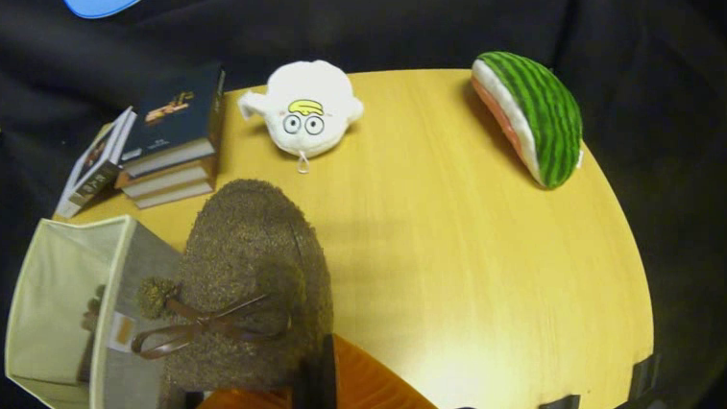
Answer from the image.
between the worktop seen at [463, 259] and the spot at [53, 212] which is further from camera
Of the worktop seen at [463, 259] and the spot at [53, 212], the one with the larger depth is the spot at [53, 212].
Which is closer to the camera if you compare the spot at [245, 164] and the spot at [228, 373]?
Between the spot at [245, 164] and the spot at [228, 373], the one closer to the camera is the spot at [228, 373].
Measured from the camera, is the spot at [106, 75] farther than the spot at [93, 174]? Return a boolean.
True
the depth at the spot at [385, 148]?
The camera sees the spot at [385, 148] at a depth of 51.5 centimeters.
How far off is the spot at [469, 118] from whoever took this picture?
The spot at [469, 118] has a depth from the camera of 55.2 centimeters.
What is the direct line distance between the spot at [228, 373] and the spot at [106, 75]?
The distance from the spot at [228, 373] to the spot at [106, 75] is 94.7 centimeters.
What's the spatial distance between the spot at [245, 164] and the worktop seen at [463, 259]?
A string stretched from the spot at [245, 164] to the worktop seen at [463, 259] would measure 39.3 centimeters.
